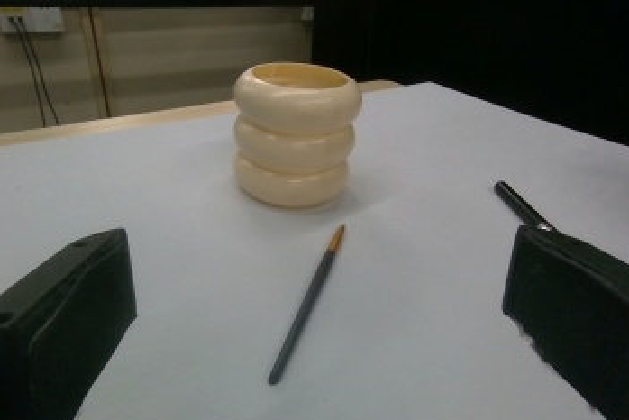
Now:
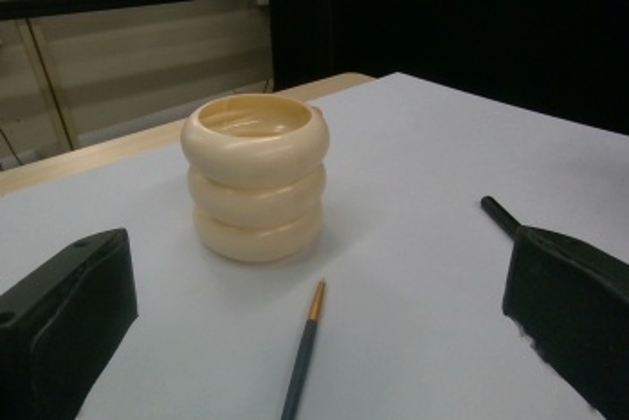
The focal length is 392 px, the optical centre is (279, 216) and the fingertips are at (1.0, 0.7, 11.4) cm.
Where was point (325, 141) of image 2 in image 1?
[357, 104]
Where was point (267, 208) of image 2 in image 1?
[302, 154]
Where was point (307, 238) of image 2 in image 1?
[332, 192]
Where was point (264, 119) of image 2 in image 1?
[305, 84]
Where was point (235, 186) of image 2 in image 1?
[277, 132]
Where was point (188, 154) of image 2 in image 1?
[239, 103]
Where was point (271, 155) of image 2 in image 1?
[310, 106]
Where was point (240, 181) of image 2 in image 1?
[282, 126]
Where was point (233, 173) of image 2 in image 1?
[277, 118]
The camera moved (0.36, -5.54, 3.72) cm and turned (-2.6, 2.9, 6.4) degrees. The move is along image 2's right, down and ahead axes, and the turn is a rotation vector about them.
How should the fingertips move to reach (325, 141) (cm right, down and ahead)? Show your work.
In image 1: (357, 104)
Lens distortion: small
Corrected for the turn = (357, 104) rotated by (2.6, -2.9, -6.4) degrees = (324, 79)
Parallax in y = 79 - 141 = -62 px
Pixels from centre = 79 - 216 = -137 px
Depth = (focal length * move down - pixels from centre * move ahead) / parallax = (392 * (-5.54) - (-137) * 3.72) / (-62) = (-2171.68 - (-509.64)) / (-62) = -1662.04 / (-62) = 26.8 cm
Right of the camera = (x - centre x) * depth / focal length = (325 - 279) * 26.8 / 392 = 3.1 cm
Down from the camera = (y - centre y) * depth / focal length = (141 - 216) * 26.8 / 392 = -5.1 cm
Offset = (right, down, depth) - fingertips = (3.1, -5.1, 26.8) - (1.0, 0.7, 11.4) = (2.1, -5.8, 15.4) cm
Between the fingers? no
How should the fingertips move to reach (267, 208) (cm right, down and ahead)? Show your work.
In image 1: (302, 154)
Lens distortion: small
Corrected for the turn = (302, 154) rotated by (2.6, -2.9, -6.4) degrees = (274, 135)
Parallax in y = 135 - 208 = -73 px
Pixels from centre = 135 - 216 = -81 px
Depth = (focal length * move down - pixels from centre * move ahead) / parallax = (392 * (-5.54) - (-81) * 3.72) / (-73) = (-2171.68 - (-301.32)) / (-73) = -1870.36 / (-73) = 25.6 cm
Right of the camera = (x - centre x) * depth / focal length = (267 - 279) * 25.6 / 392 = -0.8 cm
Down from the camera = (y - centre y) * depth / focal length = (208 - 216) * 25.6 / 392 = -0.5 cm
Offset = (right, down, depth) - fingertips = (-0.8, -0.5, 25.6) - (1.0, 0.7, 11.4) = (-1.8, -1.2, 14.2) cm
Between the fingers? no
